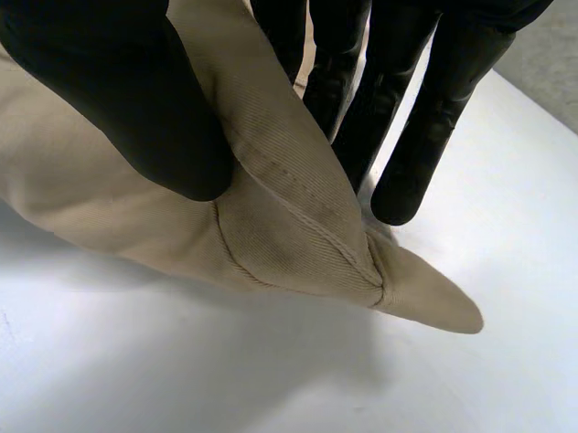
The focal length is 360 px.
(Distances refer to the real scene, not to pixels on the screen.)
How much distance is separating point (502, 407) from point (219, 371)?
0.153 m

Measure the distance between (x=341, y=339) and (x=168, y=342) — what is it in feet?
0.274

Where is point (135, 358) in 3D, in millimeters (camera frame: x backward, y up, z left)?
(-143, -57, 61)

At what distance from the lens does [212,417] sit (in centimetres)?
14.1

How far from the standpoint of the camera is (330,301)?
0.193m

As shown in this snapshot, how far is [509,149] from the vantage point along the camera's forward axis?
0.405 metres

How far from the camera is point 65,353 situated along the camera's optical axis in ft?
0.446

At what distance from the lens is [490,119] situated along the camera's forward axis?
44.3 centimetres

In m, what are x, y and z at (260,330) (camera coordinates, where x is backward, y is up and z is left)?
(-0.169, -0.053, 0.014)

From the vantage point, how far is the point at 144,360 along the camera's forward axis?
5.67 inches

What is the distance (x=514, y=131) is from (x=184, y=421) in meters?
0.487

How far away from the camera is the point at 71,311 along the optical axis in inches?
5.72

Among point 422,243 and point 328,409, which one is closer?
point 328,409

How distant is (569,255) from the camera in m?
0.310

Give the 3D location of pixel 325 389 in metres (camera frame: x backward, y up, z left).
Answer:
(-0.163, -0.079, -0.016)

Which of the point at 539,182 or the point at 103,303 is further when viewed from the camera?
the point at 539,182

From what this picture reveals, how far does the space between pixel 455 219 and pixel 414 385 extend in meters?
0.147

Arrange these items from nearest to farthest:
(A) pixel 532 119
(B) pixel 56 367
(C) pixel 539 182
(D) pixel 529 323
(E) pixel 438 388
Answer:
(B) pixel 56 367 → (E) pixel 438 388 → (D) pixel 529 323 → (C) pixel 539 182 → (A) pixel 532 119

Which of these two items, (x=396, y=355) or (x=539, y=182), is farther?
(x=539, y=182)

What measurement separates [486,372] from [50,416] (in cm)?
21.0

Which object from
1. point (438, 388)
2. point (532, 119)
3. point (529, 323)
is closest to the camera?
point (438, 388)

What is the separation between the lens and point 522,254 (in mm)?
286
